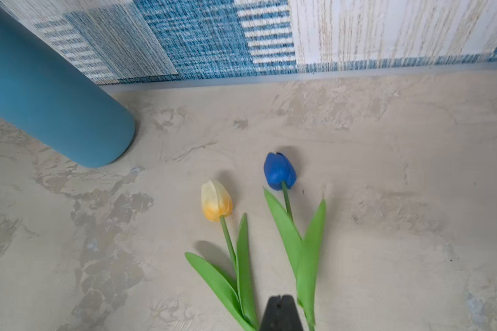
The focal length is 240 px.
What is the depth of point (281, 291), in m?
0.235
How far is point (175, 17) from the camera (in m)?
0.330
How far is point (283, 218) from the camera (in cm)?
24.3
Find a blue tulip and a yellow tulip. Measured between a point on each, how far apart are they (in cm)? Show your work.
Blue tulip: pixel (278, 169), depth ≈ 25.7 cm
Yellow tulip: pixel (215, 198), depth ≈ 25.4 cm
Offset across the image ≈ 7.4 cm
Depth offset = 25.7 - 25.4 = 0.3 cm
Straight-line distance = √(offset across the image² + depth offset²) = √(7.4² + 0.3²) = 7.4 cm
